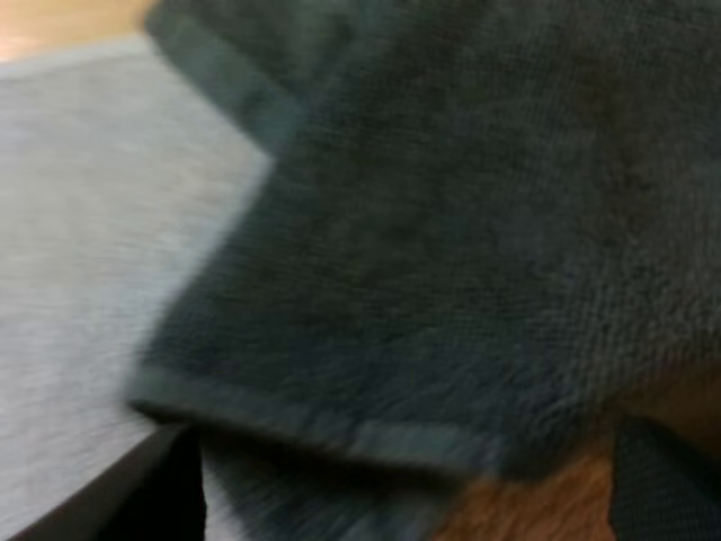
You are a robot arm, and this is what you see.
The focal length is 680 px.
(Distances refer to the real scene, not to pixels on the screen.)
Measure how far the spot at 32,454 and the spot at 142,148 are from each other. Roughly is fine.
Roughly 80 mm
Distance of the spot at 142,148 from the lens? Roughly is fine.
Roughly 182 mm
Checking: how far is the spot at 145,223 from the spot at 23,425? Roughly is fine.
Roughly 56 mm
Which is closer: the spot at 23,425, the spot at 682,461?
The spot at 682,461
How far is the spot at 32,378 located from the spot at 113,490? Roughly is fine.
Roughly 97 mm
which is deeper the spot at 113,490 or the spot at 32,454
The spot at 32,454
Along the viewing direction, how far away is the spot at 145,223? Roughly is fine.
Roughly 176 mm
